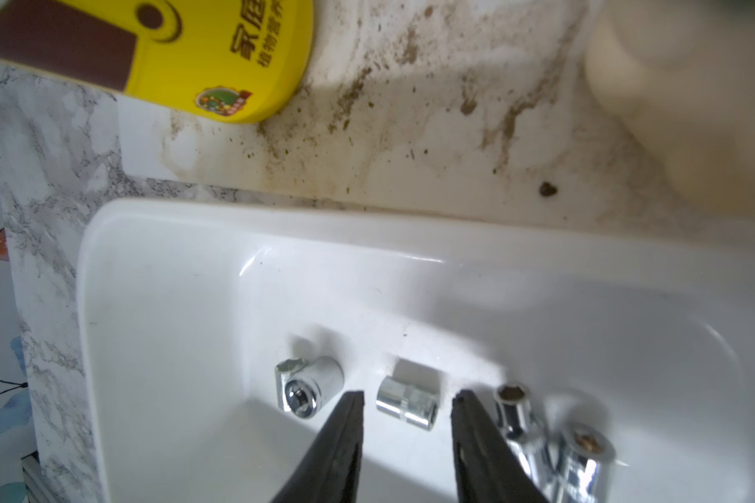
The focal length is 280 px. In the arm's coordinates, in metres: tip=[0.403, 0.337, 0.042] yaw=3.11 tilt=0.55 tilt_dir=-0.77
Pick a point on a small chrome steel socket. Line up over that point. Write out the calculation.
Small chrome steel socket: pixel (406, 404)
Where the gripper would land: (427, 371)
Offset right in the image ≈ -0.009 m
Offset up in the image ≈ -0.016 m
Image right, in the arm's axes = (cos(yaw), sin(yaw)) = (cos(3.11), sin(3.11)) = (-1.000, 0.032)
Image up, in the arm's axes = (-sin(yaw), cos(yaw)) = (-0.032, -1.000)
Move = offset right × image right + offset up × image up = -0.009 × (-1.000, 0.032) + (-0.016) × (-0.032, -1.000) = (0.010, 0.016) m
Target = tip + move = (0.403, 0.337) + (0.010, 0.016) = (0.413, 0.353) m
Distance to move = √(0.010² + 0.016²) = 0.019 m
Lined up already (within 0.02 m)? 0.019 < 0.02, so yes
